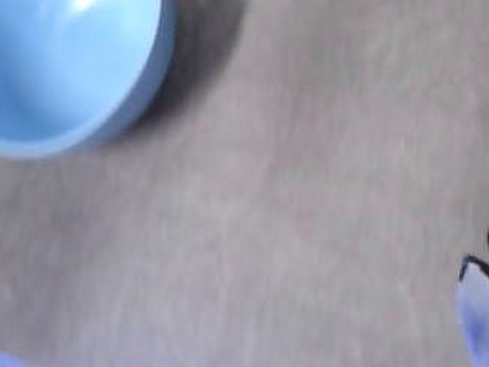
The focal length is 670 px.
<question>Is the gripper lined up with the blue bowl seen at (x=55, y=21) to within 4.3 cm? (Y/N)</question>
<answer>N.</answer>
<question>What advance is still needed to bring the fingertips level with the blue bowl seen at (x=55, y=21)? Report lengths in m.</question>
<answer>0.293 m.</answer>
